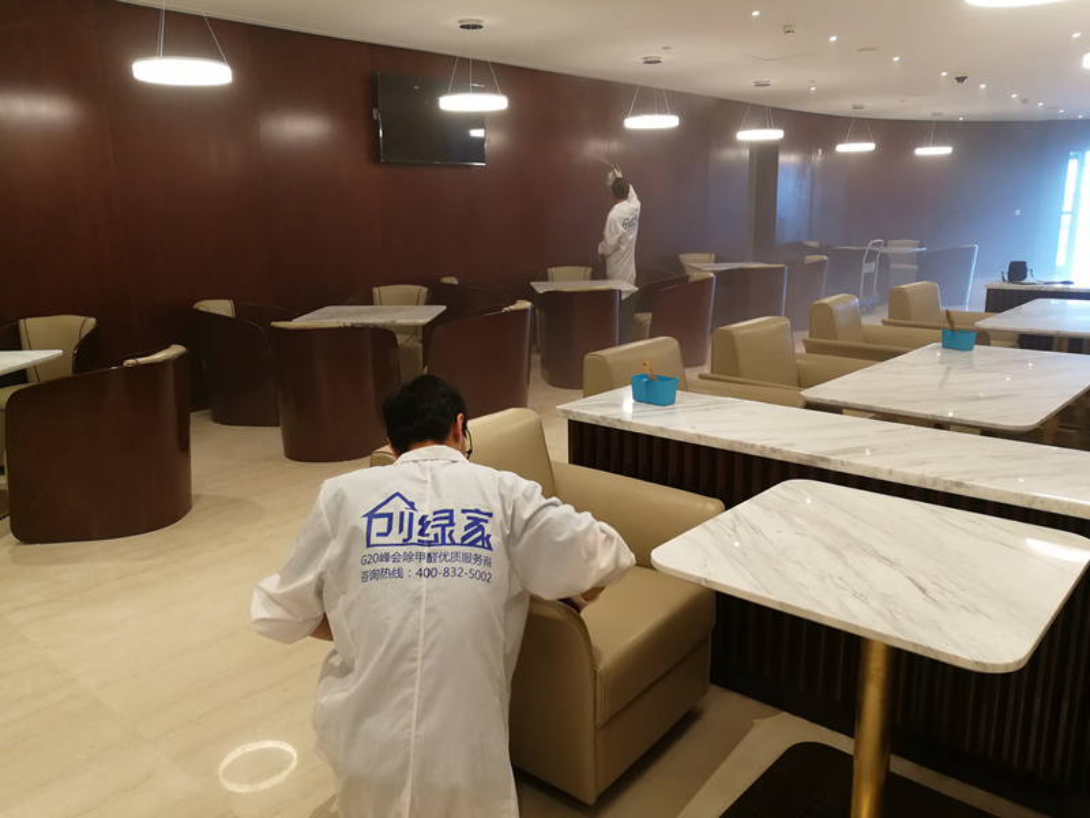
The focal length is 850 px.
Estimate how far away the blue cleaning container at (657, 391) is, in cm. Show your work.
Opposite edges: (630, 385), (677, 392)
Actual size ≈ 16.2 cm
Apparent size = sqrt((677 - 630)^2 + (392 - 385)^2) = 48 px
Depth = focal length * actual size / apparent size = 850 * 16.2 / 48 = 286.9 cm
